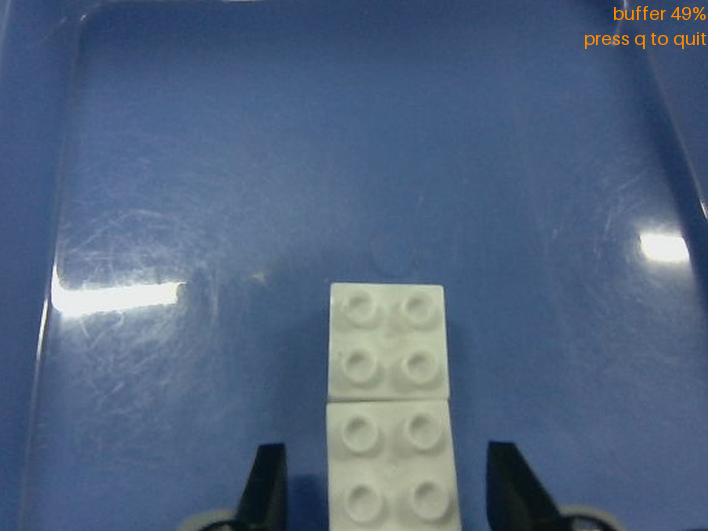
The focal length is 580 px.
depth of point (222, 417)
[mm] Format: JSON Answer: {"answer_mm": 169}
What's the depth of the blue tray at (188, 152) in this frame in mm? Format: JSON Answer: {"answer_mm": 203}
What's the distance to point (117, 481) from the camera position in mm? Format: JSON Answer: {"answer_mm": 161}
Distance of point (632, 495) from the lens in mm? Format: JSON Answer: {"answer_mm": 165}
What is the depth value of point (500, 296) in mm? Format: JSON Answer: {"answer_mm": 187}
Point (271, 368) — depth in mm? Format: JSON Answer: {"answer_mm": 175}
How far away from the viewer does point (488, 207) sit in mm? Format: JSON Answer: {"answer_mm": 199}
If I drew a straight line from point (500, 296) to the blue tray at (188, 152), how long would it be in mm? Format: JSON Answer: {"answer_mm": 116}
